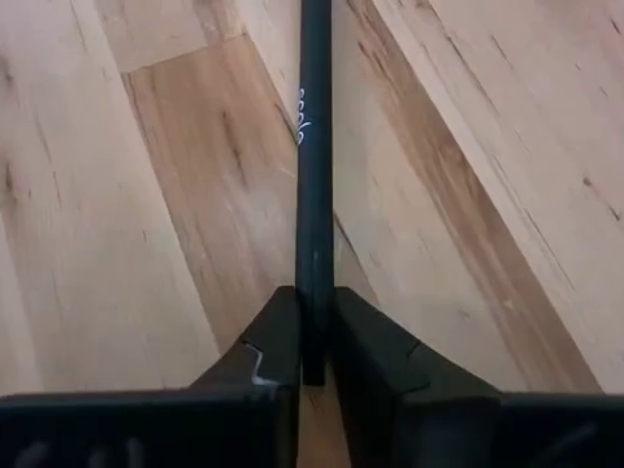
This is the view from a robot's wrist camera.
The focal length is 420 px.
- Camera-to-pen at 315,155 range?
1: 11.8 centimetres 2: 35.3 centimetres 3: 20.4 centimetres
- 1: 11.8 centimetres
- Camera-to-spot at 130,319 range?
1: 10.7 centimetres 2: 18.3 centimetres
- 1: 10.7 centimetres
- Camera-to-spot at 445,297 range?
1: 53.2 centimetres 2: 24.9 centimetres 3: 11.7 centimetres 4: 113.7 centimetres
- 3: 11.7 centimetres
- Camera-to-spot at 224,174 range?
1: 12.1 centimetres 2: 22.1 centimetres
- 1: 12.1 centimetres
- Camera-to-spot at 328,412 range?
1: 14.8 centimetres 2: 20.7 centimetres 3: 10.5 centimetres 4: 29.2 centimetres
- 3: 10.5 centimetres
